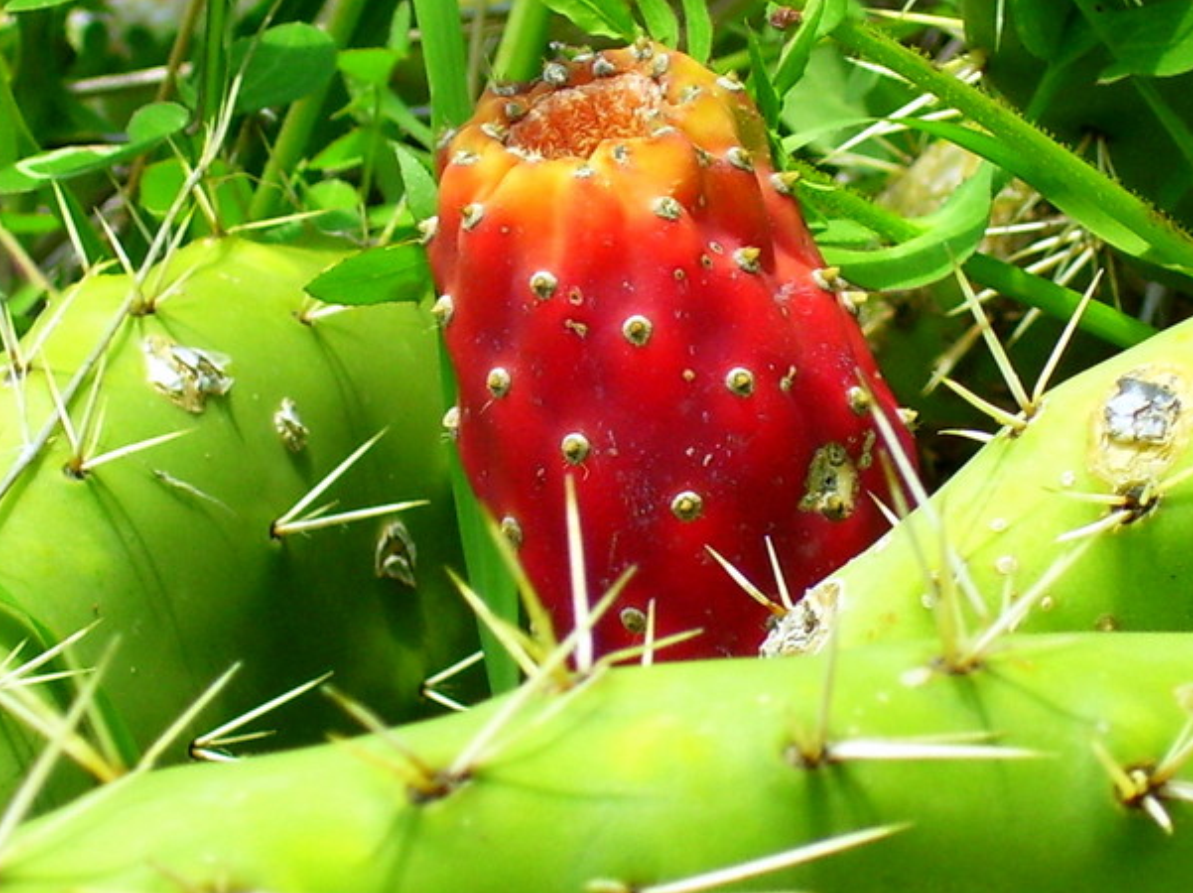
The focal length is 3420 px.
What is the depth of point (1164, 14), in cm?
40.4
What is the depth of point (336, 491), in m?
0.391
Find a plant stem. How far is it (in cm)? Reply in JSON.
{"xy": [449, 114], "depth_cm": 40.4}
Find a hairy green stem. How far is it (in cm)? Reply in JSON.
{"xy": [933, 82], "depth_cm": 38.4}
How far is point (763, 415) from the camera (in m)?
0.355
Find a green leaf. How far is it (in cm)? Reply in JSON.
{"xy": [1088, 207], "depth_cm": 39.0}
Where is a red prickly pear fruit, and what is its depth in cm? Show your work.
Location: (652, 350)
Edges: (556, 64), (753, 647)
Apparent span = sqrt((753 - 556)^2 + (647 - 64)^2) = 615 px
True span: about 6.4 cm
Distance from the camera = focal length * true span / apparent span = 3420 * 6.4 / 615 = 35.6 cm
